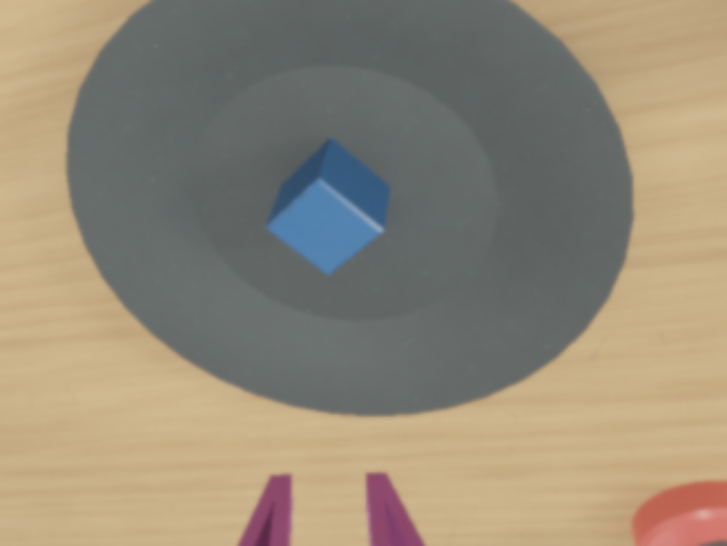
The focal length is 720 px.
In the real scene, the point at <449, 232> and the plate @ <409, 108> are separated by 64 mm, point to point.
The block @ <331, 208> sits 278 mm from the camera.
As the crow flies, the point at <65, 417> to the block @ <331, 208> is 274 mm.
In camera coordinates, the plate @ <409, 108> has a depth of 284 mm.
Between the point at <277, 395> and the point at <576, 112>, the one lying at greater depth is the point at <277, 395>.
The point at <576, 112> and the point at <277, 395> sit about 209 mm from each other.
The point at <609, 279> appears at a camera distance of 306 mm.
